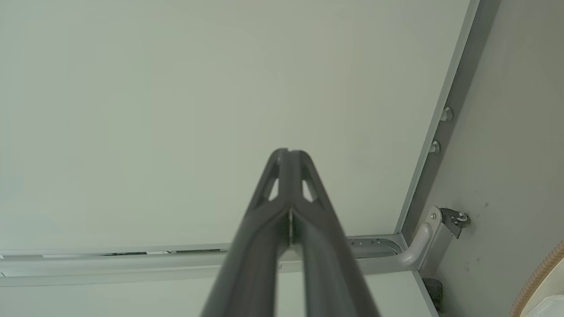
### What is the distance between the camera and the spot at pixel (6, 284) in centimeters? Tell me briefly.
79.2cm.

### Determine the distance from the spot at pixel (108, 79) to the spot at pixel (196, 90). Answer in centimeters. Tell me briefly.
Roughly 16.7cm in a straight line.

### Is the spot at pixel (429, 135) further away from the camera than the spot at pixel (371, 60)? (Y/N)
Y

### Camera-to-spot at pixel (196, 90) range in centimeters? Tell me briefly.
It's about 65.4cm away.

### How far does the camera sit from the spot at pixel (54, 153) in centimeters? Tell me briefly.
Around 70.0cm.

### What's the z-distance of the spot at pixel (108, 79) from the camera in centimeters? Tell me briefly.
About 61.7cm.

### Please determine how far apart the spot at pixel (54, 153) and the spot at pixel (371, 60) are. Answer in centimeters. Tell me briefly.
Somewhere around 70.7cm.

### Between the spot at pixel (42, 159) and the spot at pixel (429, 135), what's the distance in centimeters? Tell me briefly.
Close to 88.8cm.

